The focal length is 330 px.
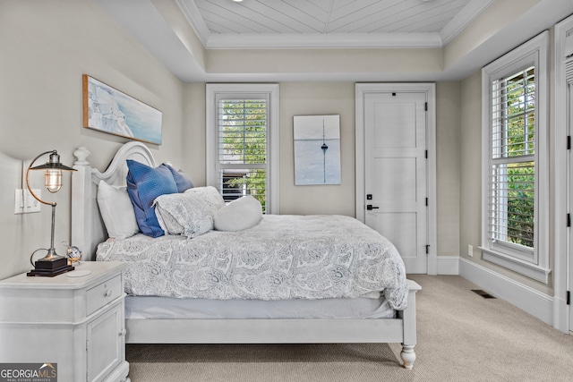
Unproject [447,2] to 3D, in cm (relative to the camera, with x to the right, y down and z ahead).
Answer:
(149, -176, 303)

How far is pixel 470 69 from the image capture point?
3.70 meters

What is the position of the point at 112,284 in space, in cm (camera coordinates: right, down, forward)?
(-92, 50, 172)

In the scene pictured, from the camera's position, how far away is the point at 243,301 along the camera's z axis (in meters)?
2.04

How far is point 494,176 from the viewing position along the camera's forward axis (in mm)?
3436

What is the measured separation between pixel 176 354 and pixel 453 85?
424 cm

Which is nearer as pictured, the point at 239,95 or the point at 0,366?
the point at 0,366

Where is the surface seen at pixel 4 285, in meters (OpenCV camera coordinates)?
(-1.26, 0.42, 1.45)

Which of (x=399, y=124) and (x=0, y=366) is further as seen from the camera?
(x=399, y=124)

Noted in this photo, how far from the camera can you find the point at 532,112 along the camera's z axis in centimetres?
289

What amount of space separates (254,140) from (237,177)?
52 centimetres

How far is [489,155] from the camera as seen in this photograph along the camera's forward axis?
11.5 feet

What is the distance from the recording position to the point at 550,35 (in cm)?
267

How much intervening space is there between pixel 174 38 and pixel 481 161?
3412 millimetres

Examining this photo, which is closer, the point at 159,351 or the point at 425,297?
the point at 159,351

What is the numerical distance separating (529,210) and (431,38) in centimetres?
213

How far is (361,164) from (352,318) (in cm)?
246

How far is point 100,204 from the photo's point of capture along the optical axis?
214 centimetres

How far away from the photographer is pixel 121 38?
103 inches

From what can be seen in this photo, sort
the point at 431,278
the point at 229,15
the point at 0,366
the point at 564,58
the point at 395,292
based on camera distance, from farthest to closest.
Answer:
the point at 431,278 > the point at 229,15 > the point at 564,58 > the point at 395,292 > the point at 0,366

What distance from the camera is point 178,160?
3.97 m

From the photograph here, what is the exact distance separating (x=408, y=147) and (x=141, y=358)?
11.8 ft

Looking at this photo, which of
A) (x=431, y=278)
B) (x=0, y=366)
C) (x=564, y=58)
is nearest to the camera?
(x=0, y=366)
